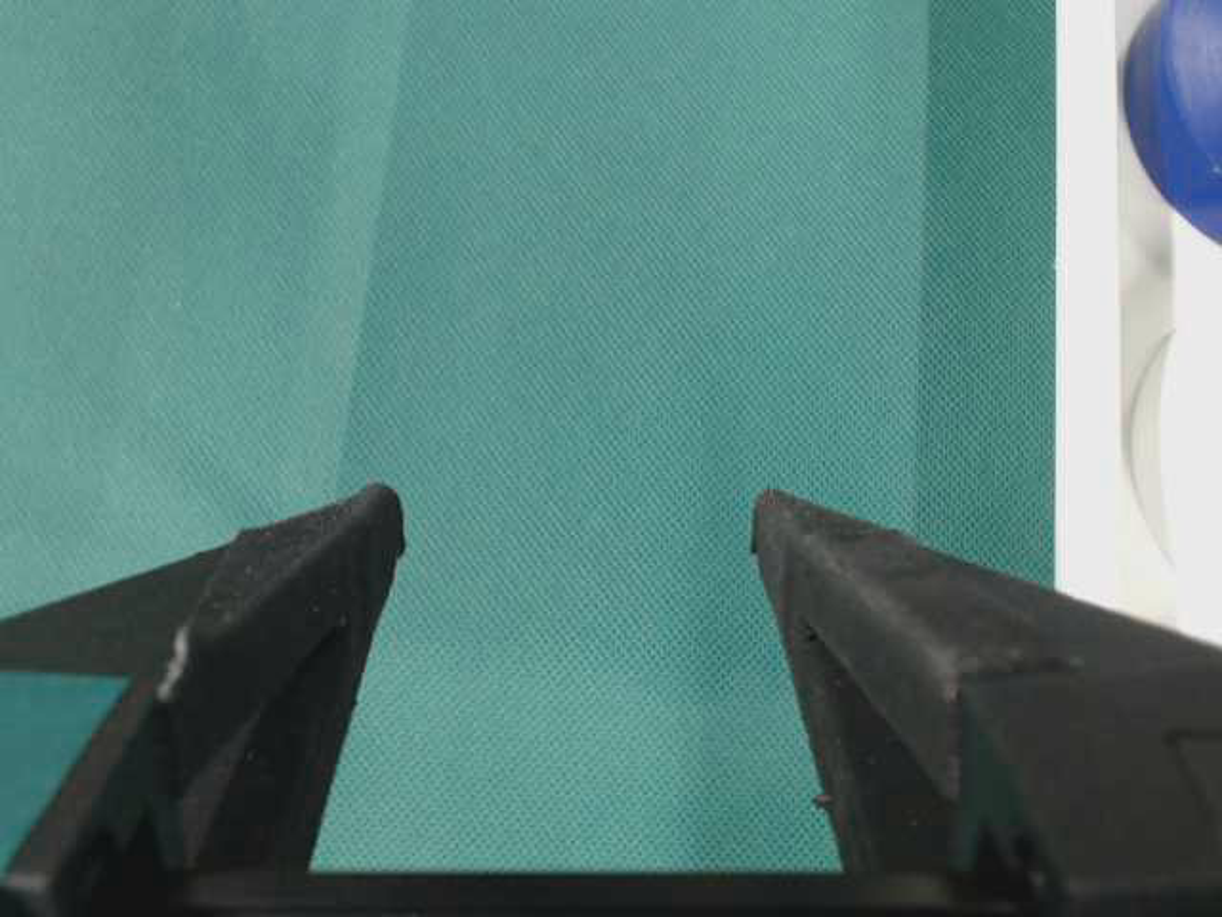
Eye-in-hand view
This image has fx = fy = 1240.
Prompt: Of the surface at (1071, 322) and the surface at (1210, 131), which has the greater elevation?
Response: surface at (1071, 322)

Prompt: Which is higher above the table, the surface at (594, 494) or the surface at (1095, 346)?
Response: surface at (1095, 346)

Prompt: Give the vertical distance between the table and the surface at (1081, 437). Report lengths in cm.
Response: 4

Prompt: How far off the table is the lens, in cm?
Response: 24

